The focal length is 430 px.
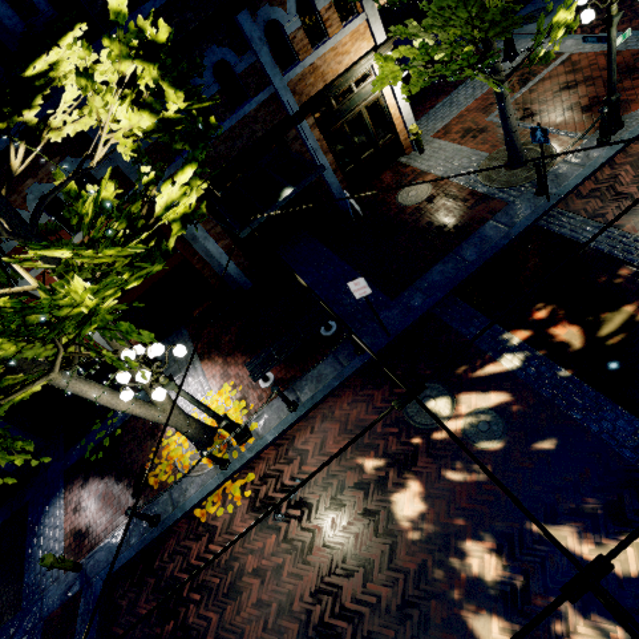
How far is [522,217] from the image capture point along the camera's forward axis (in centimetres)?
994

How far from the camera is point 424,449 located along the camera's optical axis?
312 inches

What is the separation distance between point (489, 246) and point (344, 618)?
26.1 feet

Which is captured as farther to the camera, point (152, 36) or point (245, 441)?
point (245, 441)

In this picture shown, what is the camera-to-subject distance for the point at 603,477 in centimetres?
645

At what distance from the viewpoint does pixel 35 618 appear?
31.2ft

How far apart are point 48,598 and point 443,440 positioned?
959 centimetres

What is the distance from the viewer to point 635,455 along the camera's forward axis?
6430 millimetres

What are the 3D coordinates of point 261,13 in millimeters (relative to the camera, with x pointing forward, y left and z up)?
(9752, 1376, 7127)

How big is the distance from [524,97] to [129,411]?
13700 millimetres

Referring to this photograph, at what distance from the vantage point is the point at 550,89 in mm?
12312

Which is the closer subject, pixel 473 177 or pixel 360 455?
pixel 360 455

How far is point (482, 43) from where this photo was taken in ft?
29.5

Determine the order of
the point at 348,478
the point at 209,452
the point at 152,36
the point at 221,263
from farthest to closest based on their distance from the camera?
1. the point at 221,263
2. the point at 209,452
3. the point at 348,478
4. the point at 152,36

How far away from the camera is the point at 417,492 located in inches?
296

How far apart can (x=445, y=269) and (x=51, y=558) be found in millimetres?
10895

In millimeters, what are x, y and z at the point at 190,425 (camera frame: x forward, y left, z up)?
(9678, 2954, -2416)

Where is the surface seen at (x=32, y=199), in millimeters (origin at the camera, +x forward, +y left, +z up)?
(10019, 6912, 2881)

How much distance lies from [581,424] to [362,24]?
1064 cm

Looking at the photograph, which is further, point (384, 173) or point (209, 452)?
point (384, 173)

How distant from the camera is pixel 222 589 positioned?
810 centimetres

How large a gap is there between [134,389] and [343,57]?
11213 millimetres

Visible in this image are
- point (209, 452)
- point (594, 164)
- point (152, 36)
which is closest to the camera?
point (152, 36)
